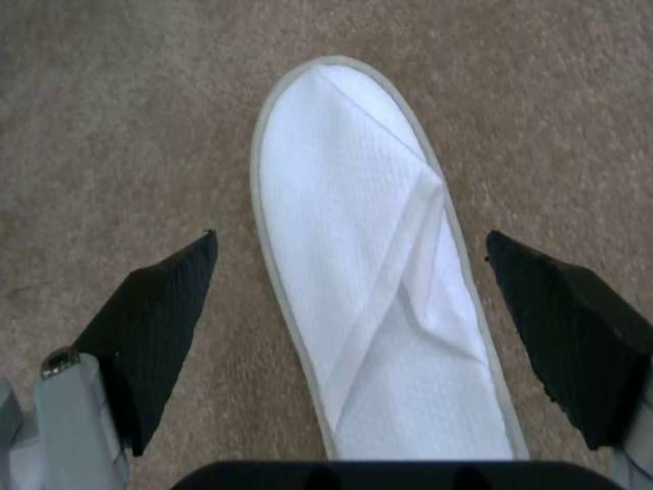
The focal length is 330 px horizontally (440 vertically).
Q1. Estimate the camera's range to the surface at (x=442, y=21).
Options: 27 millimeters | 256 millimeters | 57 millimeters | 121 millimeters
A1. 256 millimeters

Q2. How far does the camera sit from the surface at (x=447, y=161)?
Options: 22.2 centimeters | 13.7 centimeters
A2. 22.2 centimeters

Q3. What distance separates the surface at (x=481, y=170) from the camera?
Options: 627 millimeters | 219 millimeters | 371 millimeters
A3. 219 millimeters

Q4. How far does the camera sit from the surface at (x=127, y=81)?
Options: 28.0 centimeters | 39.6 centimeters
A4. 28.0 centimeters

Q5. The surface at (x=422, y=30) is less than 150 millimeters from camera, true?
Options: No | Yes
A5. No

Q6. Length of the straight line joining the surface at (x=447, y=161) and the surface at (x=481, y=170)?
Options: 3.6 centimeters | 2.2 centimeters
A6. 2.2 centimeters

